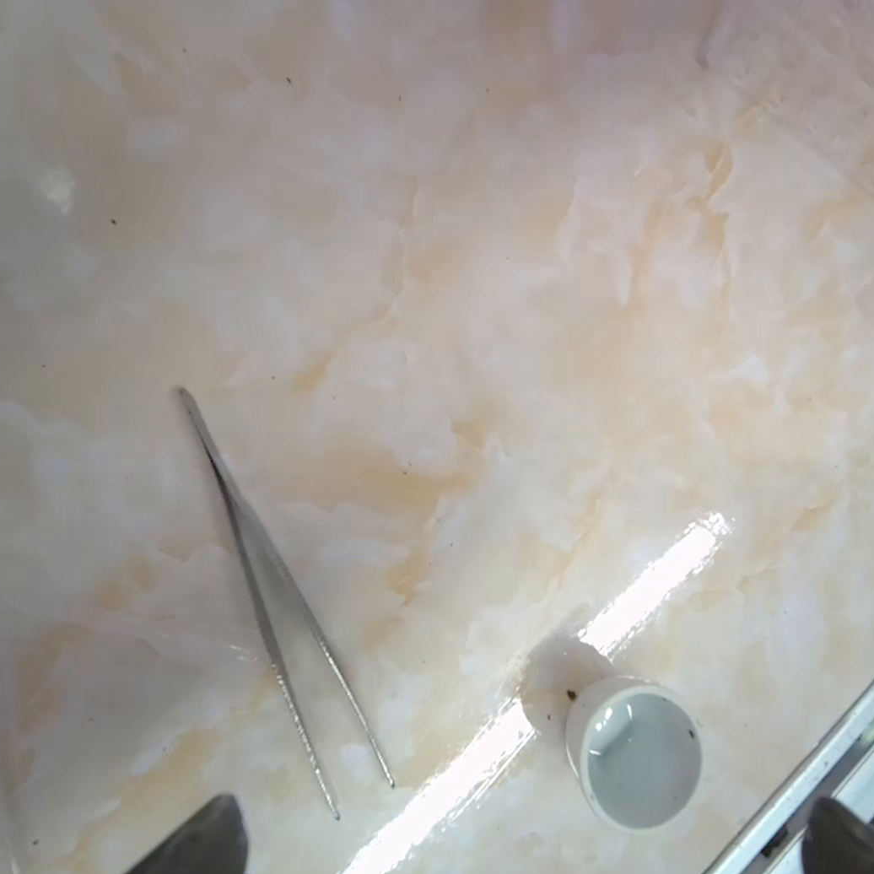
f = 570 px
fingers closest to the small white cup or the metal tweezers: The small white cup
